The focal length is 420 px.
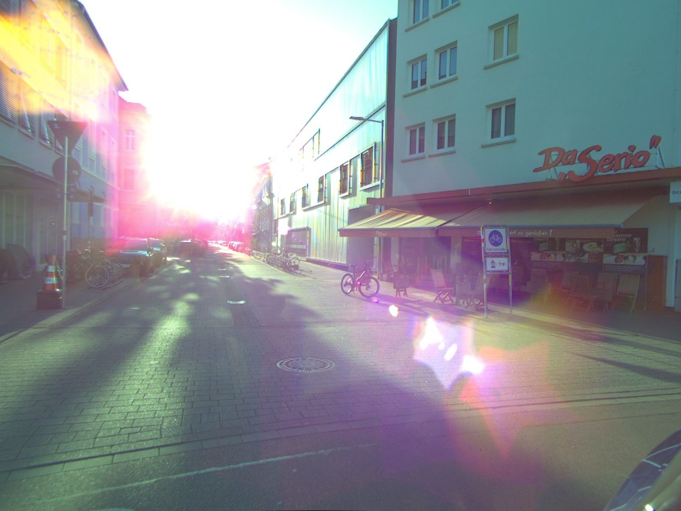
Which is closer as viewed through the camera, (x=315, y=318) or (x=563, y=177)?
(x=315, y=318)

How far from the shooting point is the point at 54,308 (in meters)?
8.69

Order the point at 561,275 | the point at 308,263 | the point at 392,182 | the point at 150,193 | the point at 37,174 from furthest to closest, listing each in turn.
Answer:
the point at 150,193 → the point at 308,263 → the point at 392,182 → the point at 561,275 → the point at 37,174

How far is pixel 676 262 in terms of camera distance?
11851mm

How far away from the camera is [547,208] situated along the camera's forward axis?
12538mm

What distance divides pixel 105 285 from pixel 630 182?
15.4 metres

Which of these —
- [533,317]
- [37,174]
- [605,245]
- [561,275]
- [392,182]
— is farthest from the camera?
[392,182]

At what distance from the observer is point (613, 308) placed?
38.6ft

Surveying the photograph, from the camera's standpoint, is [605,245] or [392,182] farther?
[392,182]

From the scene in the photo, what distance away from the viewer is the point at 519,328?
8.69 metres

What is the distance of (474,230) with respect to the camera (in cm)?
1253

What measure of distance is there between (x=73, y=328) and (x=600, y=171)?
1342 cm

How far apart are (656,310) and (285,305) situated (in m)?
9.66

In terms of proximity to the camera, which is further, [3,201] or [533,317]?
[3,201]

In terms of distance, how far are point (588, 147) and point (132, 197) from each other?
121 feet

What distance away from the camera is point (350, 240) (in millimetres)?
25085

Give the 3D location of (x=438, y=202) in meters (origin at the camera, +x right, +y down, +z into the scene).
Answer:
(3.98, -2.10, 17.45)

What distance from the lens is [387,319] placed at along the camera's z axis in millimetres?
9454

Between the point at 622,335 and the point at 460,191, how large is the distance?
7.65 metres

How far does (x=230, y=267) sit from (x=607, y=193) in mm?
20883

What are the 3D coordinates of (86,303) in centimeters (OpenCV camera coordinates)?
(-604, 110, 970)

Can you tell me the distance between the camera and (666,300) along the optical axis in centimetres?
1174

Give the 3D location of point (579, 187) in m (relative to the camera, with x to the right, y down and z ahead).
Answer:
(7.18, -1.97, 13.18)
